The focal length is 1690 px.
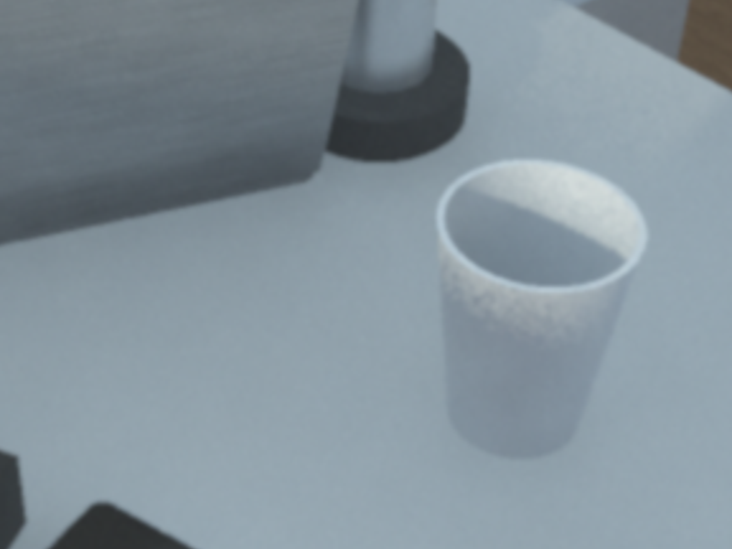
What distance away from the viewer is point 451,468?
0.768 meters

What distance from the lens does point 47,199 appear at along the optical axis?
845mm

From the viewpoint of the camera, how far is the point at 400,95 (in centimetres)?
92.1

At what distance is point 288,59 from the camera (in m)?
0.816

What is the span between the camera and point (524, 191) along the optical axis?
760 mm

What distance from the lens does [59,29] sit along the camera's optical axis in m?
0.737

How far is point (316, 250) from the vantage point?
0.875 metres

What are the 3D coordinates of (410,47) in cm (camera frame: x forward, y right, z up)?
(90.8, 2.3, 12.2)

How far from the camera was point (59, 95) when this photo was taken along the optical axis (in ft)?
2.549

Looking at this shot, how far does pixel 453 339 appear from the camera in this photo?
0.742 meters
